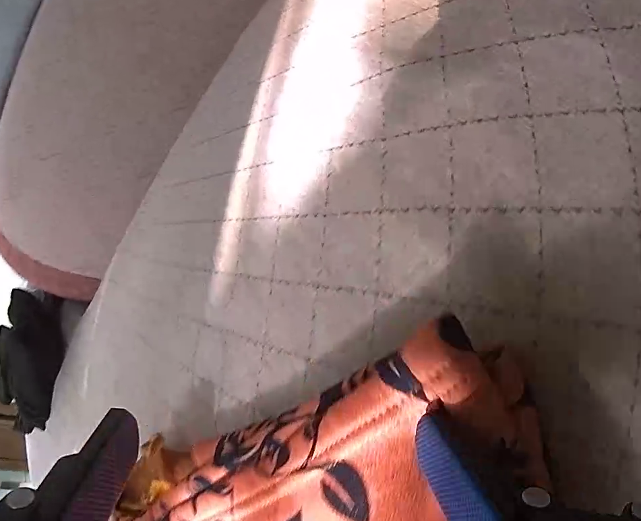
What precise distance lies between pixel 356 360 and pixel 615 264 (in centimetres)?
10.5

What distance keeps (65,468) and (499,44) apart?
19.7 centimetres

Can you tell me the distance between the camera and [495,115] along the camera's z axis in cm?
13.7

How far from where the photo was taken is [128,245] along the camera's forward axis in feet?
1.417

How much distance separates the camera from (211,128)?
32.4 cm

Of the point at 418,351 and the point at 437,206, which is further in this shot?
the point at 437,206

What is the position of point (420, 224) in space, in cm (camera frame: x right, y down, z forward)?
(3.8, -1.4, 15.4)

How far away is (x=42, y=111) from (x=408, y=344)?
0.463 metres

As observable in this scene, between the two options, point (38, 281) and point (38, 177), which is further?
point (38, 281)

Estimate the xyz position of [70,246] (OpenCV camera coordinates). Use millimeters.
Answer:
(-325, -24, 471)

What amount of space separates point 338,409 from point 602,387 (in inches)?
3.42

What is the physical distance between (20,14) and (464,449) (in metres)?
0.602

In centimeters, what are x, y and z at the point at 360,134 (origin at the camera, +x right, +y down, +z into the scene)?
(1.9, -5.9, 18.8)

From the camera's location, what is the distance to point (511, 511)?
67 mm

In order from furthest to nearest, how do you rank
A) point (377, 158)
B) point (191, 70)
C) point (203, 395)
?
point (191, 70) → point (203, 395) → point (377, 158)

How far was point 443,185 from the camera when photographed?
5.90 inches

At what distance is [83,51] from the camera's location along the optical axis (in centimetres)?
33.5

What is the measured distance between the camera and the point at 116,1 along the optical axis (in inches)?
12.18

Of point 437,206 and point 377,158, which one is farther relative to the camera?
point 377,158

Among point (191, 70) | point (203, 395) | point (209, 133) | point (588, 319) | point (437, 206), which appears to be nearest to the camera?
point (588, 319)

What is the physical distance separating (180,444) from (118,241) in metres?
0.325

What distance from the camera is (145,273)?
1.171ft

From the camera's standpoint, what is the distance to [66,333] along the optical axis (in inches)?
21.93
